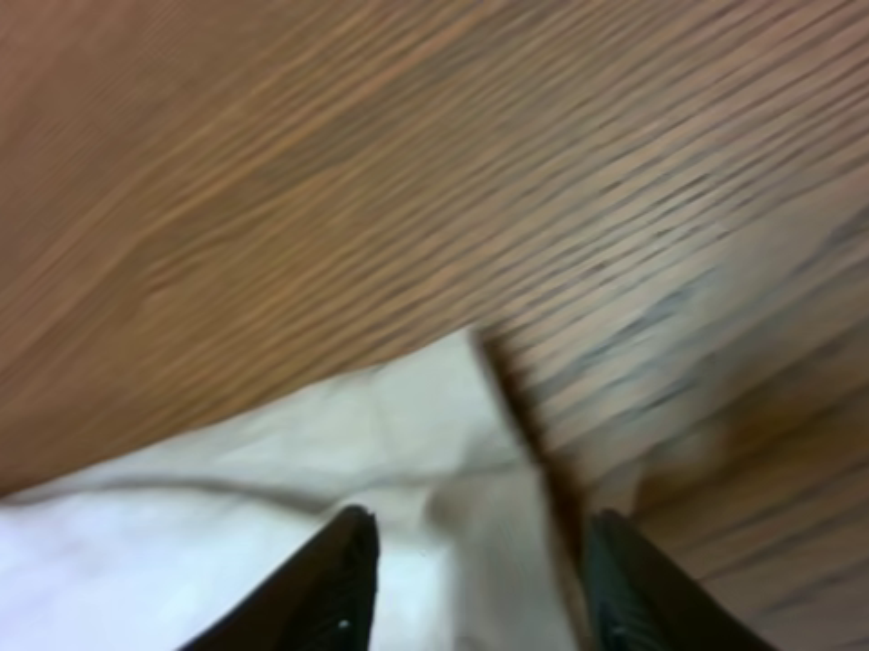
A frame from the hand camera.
The cloth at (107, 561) sits 200 mm from the camera.
To center the cloth on the tool axis, the gripper moves 128 mm left and 86 mm down.
